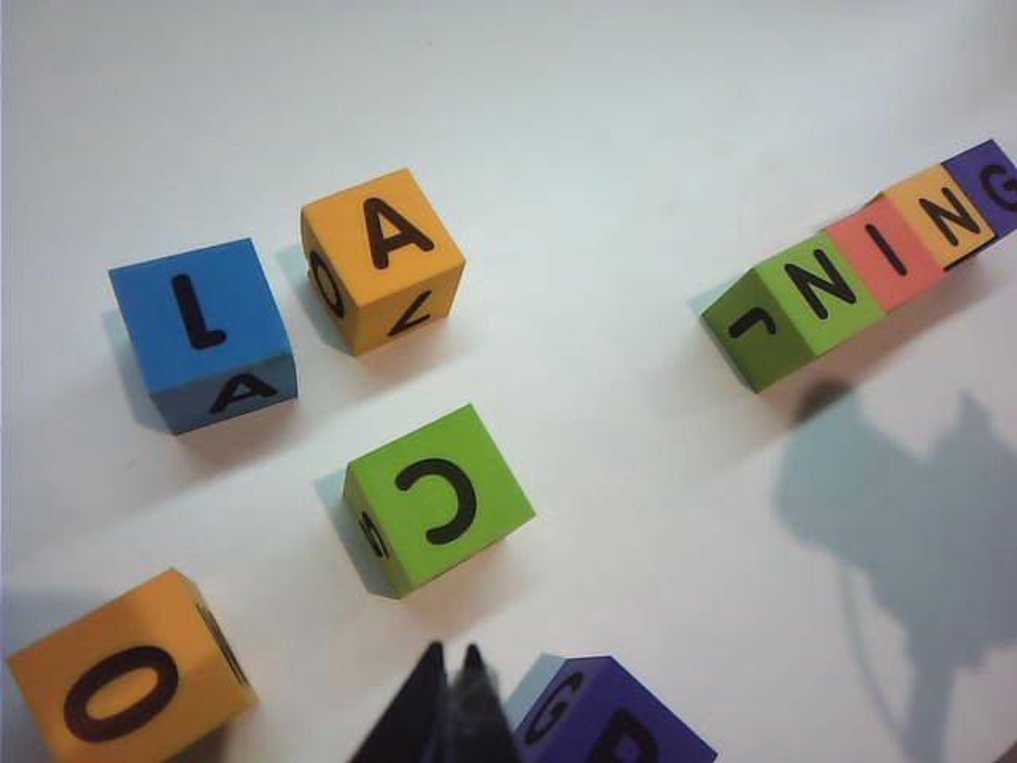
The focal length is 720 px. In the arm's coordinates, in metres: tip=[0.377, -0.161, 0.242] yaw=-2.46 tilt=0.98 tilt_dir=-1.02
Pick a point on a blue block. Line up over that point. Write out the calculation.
Blue block: at (199, 310)
Spot straight below the gripper: (389, 717)
Offset right in the image ≈ -0.083 m
Offset up in the image ≈ 0.131 m
Image right, in the arm's axes = (cos(yaw), sin(yaw)) = (cos(-2.46), sin(-2.46)) = (-0.777, -0.630)
Image up, in the arm's axes = (-sin(yaw), cos(yaw)) = (0.630, -0.777)
Move = offset right × image right + offset up × image up = -0.083 × (-0.777, -0.630) + 0.131 × (0.630, -0.777) = (0.147, -0.049) m
New position = tip + move = (0.377, -0.161) + (0.147, -0.049) = (0.524, -0.210) m
Length of the move = √(0.147² + (-0.049)²) = 0.155 m
Lined up before the move (within 0.02 m)? 0.155 ≥ 0.02, so no
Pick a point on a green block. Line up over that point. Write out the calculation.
Green block: at (433, 496)
Spot straight below the gripper: (389, 717)
Offset right in the image ≈ 0.006 m
Offset up in the image ≈ 0.071 m
Image right, in the arm's axes = (cos(yaw), sin(yaw)) = (cos(-2.46), sin(-2.46)) = (-0.777, -0.630)
Image up, in the arm's axes = (-sin(yaw), cos(yaw)) = (0.630, -0.777)
Move = offset right × image right + offset up × image up = 0.006 × (-0.777, -0.630) + 0.071 × (0.630, -0.777) = (0.040, -0.059) m
New position = tip + move = (0.377, -0.161) + (0.040, -0.059) = (0.417, -0.220) m
Length of the move = √(0.040² + (-0.059)²) = 0.071 m
Lined up before the move (within 0.02 m)? 0.071 ≥ 0.02, so no
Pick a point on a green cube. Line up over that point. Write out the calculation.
Green cube: at (803, 301)
Spot straight below the gripper: (389, 717)
Offset right in the image ≈ 0.170 m
Offset up in the image ≈ 0.178 m
Image right, in the arm's axes = (cos(yaw), sin(yaw)) = (cos(-2.46), sin(-2.46)) = (-0.777, -0.630)
Image up, in the arm's axes = (-sin(yaw), cos(yaw)) = (0.630, -0.777)
Move = offset right × image right + offset up × image up = 0.170 × (-0.777, -0.630) + 0.178 × (0.630, -0.777) = (-0.020, -0.245) m
New position = tip + move = (0.377, -0.161) + (-0.020, -0.245) = (0.357, -0.406) m
Length of the move = √((-0.020)² + (-0.245)²) = 0.246 m
Lined up before the move (within 0.02 m)? 0.246 ≥ 0.02, so no
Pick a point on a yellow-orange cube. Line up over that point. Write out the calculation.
Yellow-orange cube: at (386, 263)
Spot straight below the gripper: (389, 717)
Offset right in the image ≈ -0.020 m
Offset up in the image ≈ 0.163 m
Image right, in the arm's axes = (cos(yaw), sin(yaw)) = (cos(-2.46), sin(-2.46)) = (-0.777, -0.630)
Image up, in the arm's axes = (-sin(yaw), cos(yaw)) = (0.630, -0.777)
Move = offset right × image right + offset up × image up = -0.020 × (-0.777, -0.630) + 0.163 × (0.630, -0.777) = (0.118, -0.114) m
New position = tip + move = (0.377, -0.161) + (0.118, -0.114) = (0.495, -0.275) m
Length of the move = √(0.118² + (-0.114)²) = 0.164 m
Lined up before the move (within 0.02 m)? 0.164 ≥ 0.02, so no
